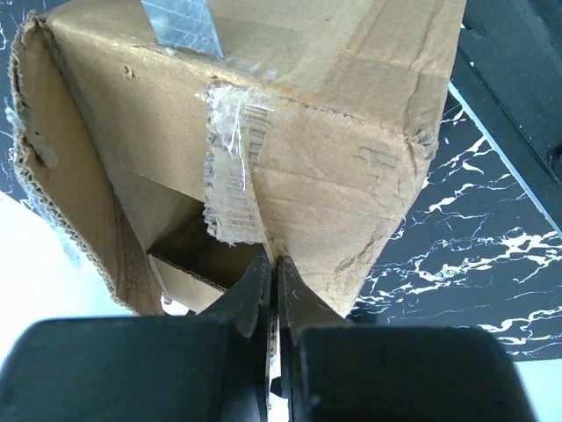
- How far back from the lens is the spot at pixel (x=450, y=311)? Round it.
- Around 49 centimetres
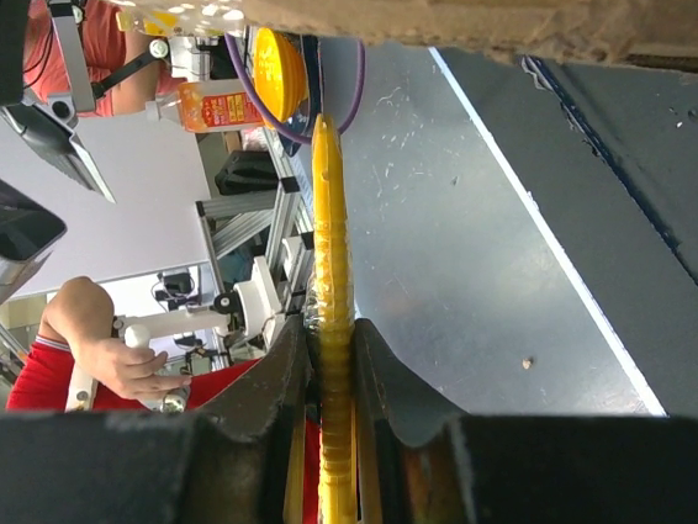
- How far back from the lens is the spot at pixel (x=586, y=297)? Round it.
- Around 30 centimetres
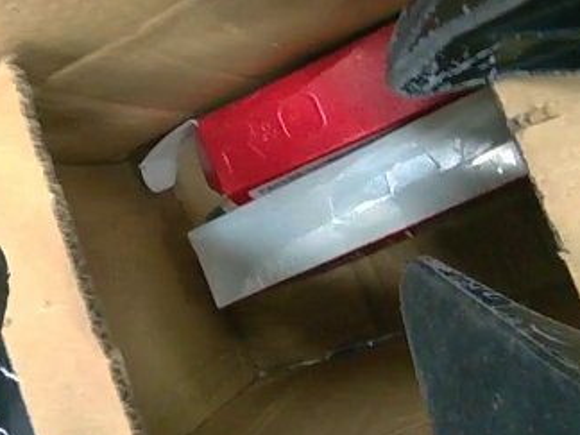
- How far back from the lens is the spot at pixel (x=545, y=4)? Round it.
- Around 13 centimetres
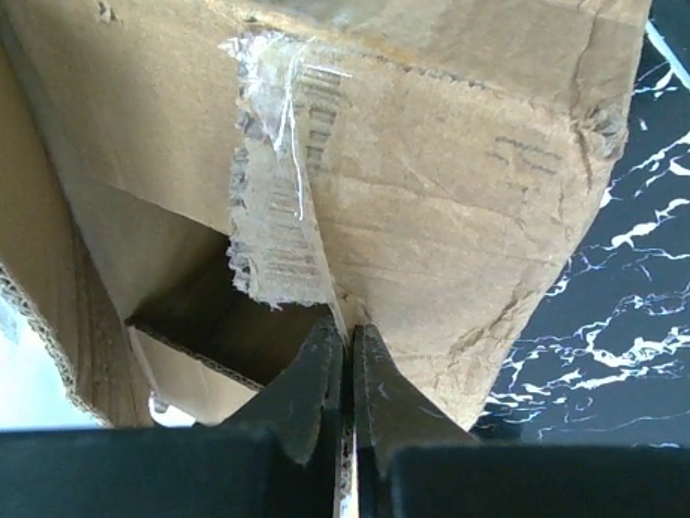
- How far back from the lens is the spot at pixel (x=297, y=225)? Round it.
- Around 13 centimetres
